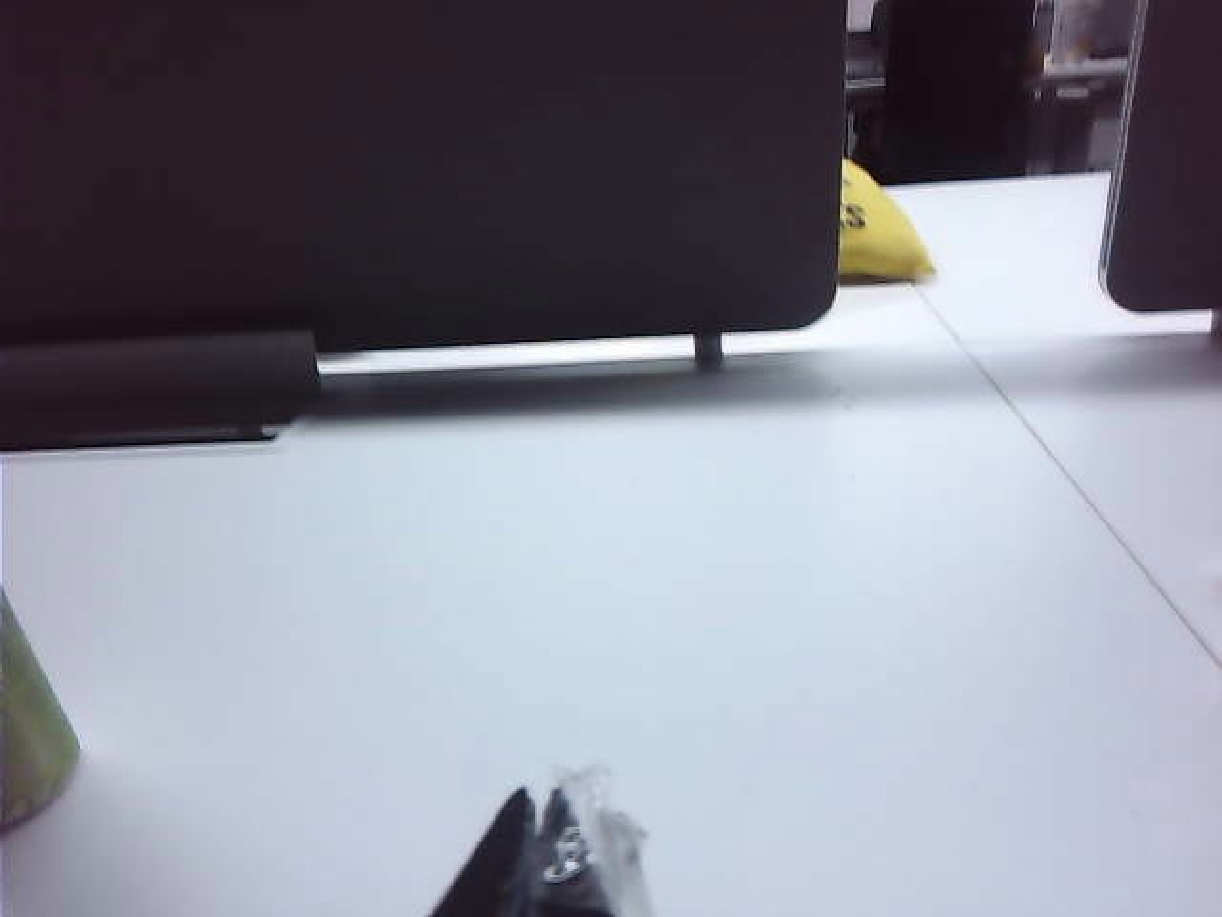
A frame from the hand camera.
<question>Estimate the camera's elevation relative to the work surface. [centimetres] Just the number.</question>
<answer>24.4</answer>
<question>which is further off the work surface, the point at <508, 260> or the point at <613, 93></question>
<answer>point at <613, 93></answer>
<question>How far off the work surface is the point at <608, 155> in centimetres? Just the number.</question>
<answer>16.7</answer>
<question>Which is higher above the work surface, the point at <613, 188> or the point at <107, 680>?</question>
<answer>point at <613, 188></answer>
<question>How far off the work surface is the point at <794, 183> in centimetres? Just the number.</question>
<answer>13.8</answer>
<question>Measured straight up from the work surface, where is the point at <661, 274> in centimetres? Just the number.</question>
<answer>7.8</answer>
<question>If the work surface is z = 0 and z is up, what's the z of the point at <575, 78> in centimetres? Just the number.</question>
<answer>21.9</answer>
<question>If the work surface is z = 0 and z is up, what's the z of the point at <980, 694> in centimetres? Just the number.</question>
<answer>0.0</answer>
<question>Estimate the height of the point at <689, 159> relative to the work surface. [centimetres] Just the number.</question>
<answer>16.0</answer>
